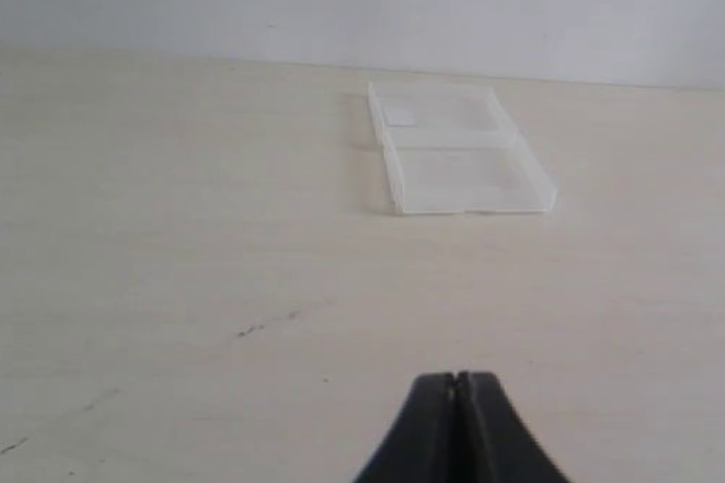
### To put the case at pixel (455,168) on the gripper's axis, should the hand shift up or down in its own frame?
Down.

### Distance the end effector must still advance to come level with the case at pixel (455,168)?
Approximately 16.1 inches.

